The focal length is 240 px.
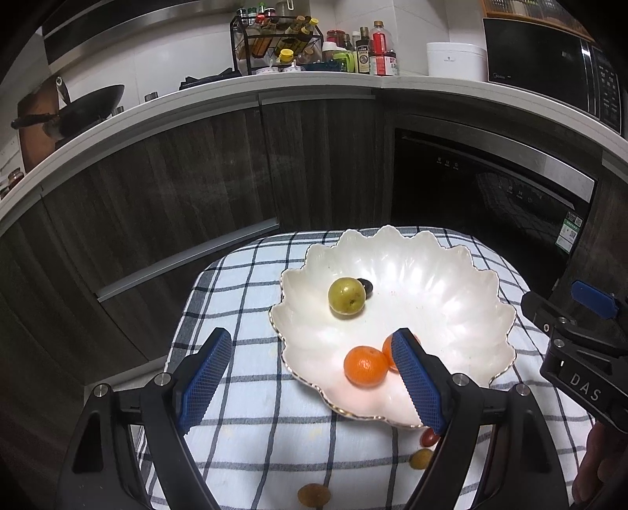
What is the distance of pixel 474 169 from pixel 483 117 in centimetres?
13.7

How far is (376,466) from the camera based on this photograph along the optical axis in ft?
0.543

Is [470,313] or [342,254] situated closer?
[470,313]

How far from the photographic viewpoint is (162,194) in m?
0.467

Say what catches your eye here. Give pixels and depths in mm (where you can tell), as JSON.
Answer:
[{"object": "checked cloth", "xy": [243, 283], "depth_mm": 381}, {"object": "dark cherry", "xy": [367, 285], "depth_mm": 324}, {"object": "white pot", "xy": [455, 59]}, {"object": "white scalloped bowl", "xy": [451, 283], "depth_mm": 307}, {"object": "spice rack", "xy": [274, 42]}, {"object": "wok", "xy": [79, 110]}]

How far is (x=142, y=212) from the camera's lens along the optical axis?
460 millimetres

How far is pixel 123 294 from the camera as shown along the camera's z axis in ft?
1.712

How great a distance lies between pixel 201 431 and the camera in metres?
0.198

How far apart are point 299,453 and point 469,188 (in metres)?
0.648

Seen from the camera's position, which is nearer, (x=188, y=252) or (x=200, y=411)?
(x=200, y=411)

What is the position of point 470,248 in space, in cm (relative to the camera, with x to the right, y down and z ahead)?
(31.2, -3.7, 39.7)

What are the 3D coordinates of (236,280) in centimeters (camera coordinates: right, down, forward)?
(-12.5, 2.2, 38.9)

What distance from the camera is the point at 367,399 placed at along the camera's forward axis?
8.48 inches

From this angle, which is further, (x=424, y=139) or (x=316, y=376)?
(x=424, y=139)

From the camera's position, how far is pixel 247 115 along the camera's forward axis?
468 mm

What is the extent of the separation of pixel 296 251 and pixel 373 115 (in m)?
0.519

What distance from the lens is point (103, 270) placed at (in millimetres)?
462

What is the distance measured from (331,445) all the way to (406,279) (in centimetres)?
25.1
